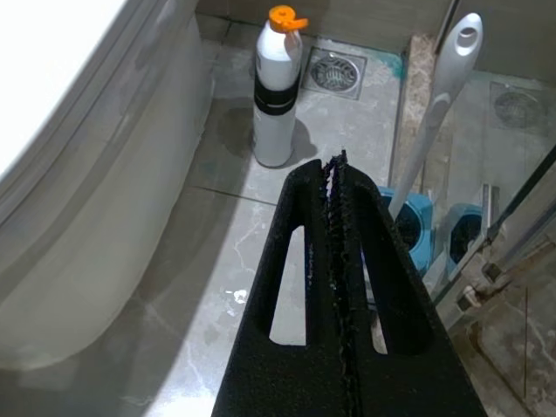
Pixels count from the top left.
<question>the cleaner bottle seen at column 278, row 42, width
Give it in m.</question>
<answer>about 0.055 metres</answer>
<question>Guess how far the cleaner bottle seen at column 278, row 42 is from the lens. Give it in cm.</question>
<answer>about 65.6 centimetres</answer>
